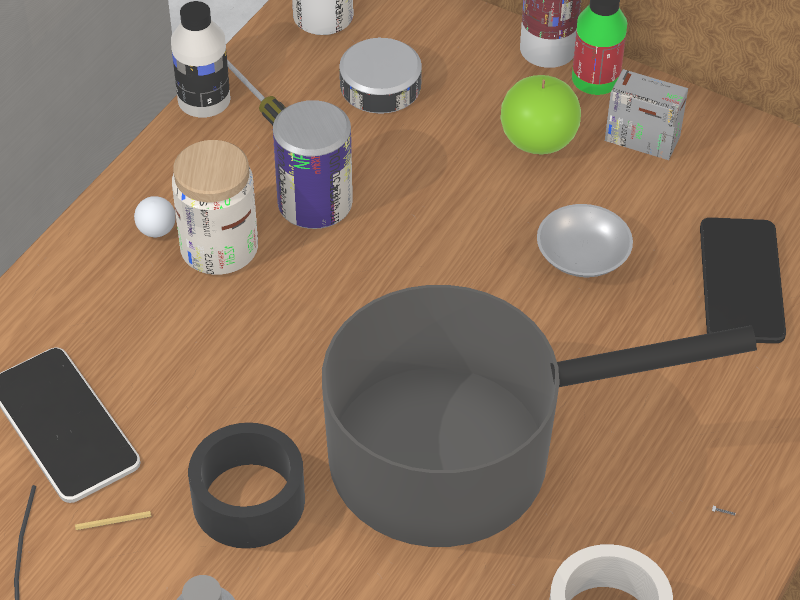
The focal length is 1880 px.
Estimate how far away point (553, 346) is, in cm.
174.5
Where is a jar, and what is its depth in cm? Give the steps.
Location: (215, 207)
Edge pixels: (207, 140), (222, 273)
Size in the image = √((222 − 207)² + (273 − 140)²) = 134 px
Physical size ≈ 13.0 cm
Distance = focal length × physical size ÷ size in the image = 1880 × 13.0 ÷ 134 = 182.4 cm
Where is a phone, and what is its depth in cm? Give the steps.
Location: (742, 277)
Edge pixels: (704, 283), (780, 278)
Size in the image = √((780 − 704)² + (283 − 278)²) = 76 px
Physical size ≈ 7.3 cm
Distance = focal length × physical size ÷ size in the image = 1880 × 7.3 ÷ 76 = 180.6 cm
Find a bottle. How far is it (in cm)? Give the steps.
Location: (599, 47)
Edge pixels: (575, 44), (623, 49)
Size in the image = √((623 − 575)² + (49 − 44)²) = 48 px
Physical size ≈ 5.0 cm
Distance = focal length × physical size ÷ size in the image = 1880 × 5.0 ÷ 48 = 195.8 cm
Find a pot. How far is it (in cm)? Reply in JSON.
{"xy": [459, 408], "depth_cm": 169.4}
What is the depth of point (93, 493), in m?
1.638
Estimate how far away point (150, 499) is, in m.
1.634
